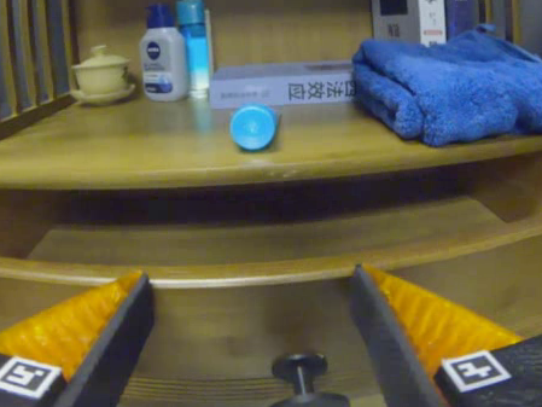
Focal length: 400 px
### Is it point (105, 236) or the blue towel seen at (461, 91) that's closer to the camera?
the blue towel seen at (461, 91)

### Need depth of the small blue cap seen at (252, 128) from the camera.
roughly 259 millimetres

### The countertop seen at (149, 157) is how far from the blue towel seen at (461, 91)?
roughly 224 millimetres

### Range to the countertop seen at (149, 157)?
roughly 268 millimetres

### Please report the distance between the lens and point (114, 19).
roughly 482 millimetres

